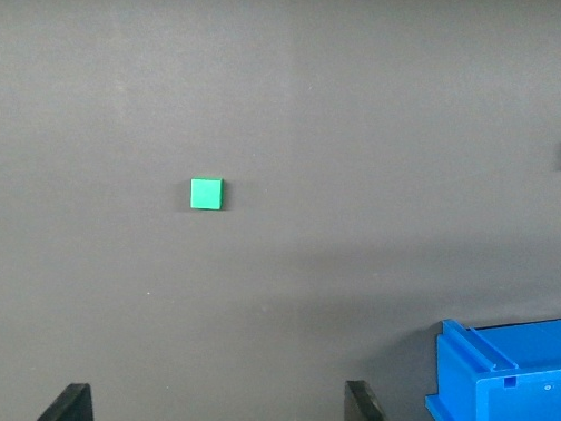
Input: I'm curious, is the green cube at <207, 189> narrower than 0.022 m? (Y/N)
Output: N
Input: Across the image, toward the green cube at <207, 189>, which way does the blue bin at <490, 392> need to go? Left or right?
Output: left
Input: Hey, in this wrist-cam shot, is the green cube at <207, 189> down or up from the blue bin at <490, 392>?
Output: up
